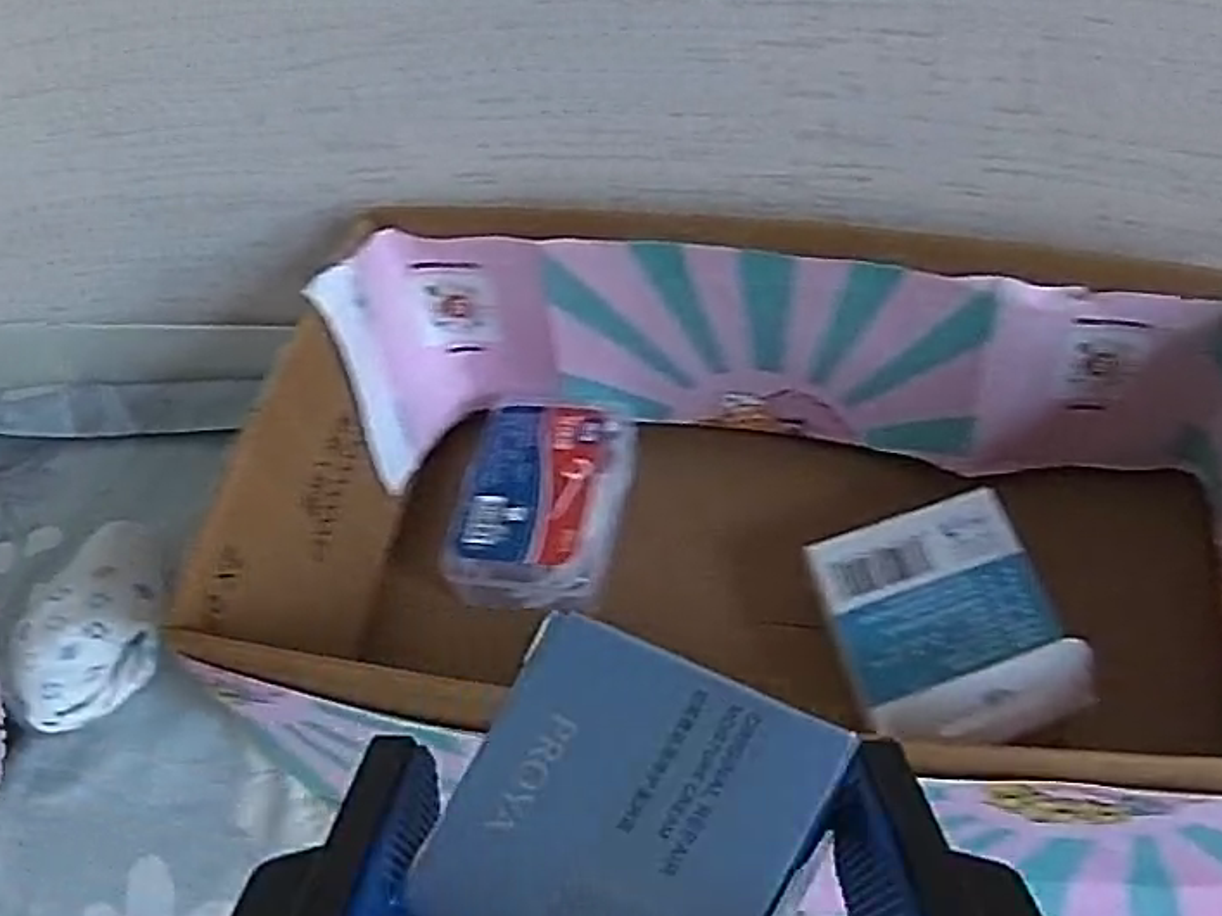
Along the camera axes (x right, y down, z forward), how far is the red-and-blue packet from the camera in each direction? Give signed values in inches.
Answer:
[-1.2, 0.2, 13.7]
